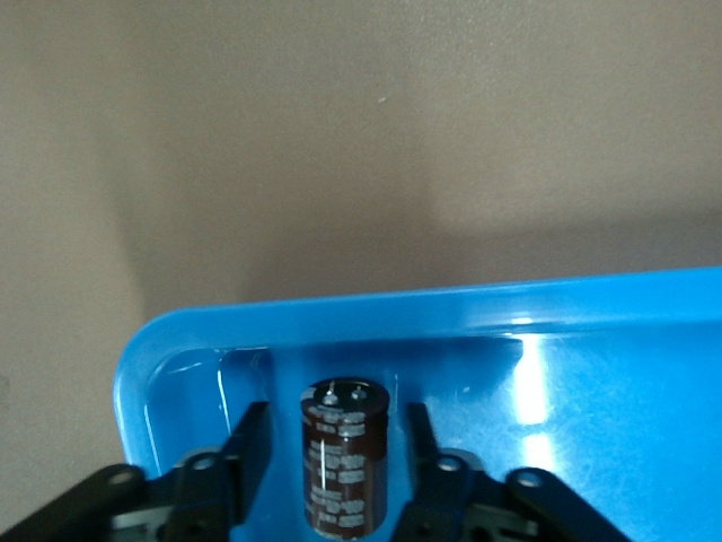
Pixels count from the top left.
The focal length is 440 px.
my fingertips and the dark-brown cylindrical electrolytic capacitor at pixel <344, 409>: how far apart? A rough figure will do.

The fingertips are 4 cm from the dark-brown cylindrical electrolytic capacitor at pixel <344, 409>.

